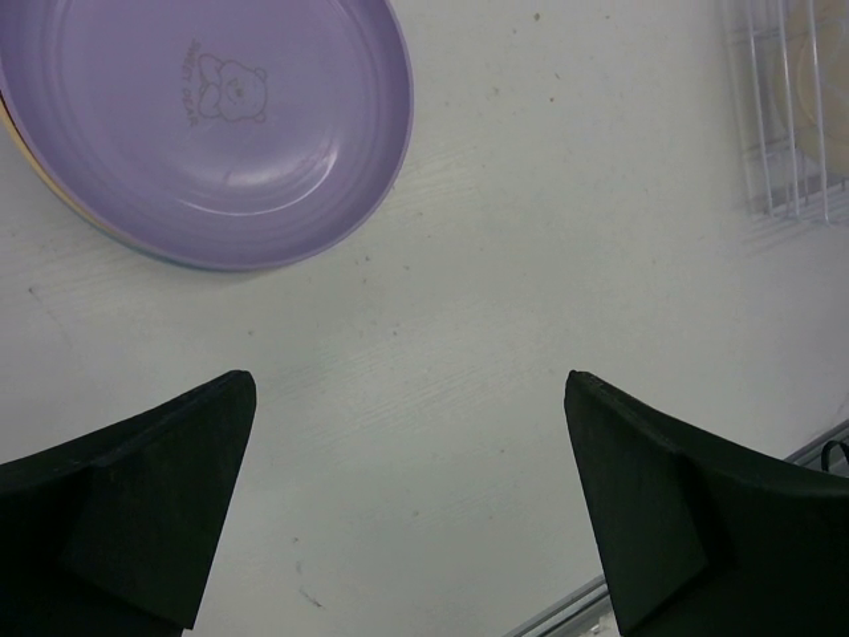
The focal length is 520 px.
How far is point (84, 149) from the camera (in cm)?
26.1
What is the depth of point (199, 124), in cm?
28.9
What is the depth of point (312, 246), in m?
0.297
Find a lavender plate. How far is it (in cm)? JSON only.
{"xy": [226, 133], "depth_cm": 29.4}
